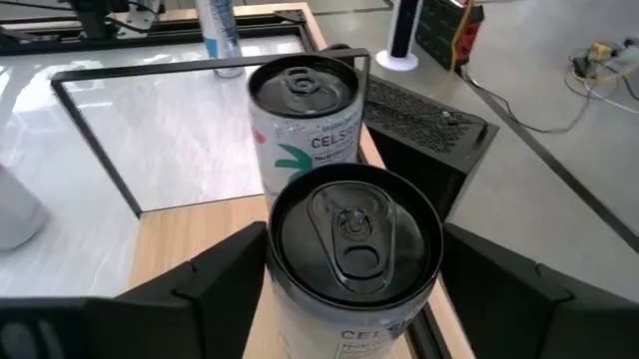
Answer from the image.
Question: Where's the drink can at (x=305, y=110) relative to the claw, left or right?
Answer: Left

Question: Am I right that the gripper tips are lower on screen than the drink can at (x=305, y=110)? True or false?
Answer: True

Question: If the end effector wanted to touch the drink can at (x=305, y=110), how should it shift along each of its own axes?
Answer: 0.8 inches left / 1.3 inches up / 2.1 inches forward

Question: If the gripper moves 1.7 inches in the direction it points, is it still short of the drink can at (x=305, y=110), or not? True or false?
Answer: True

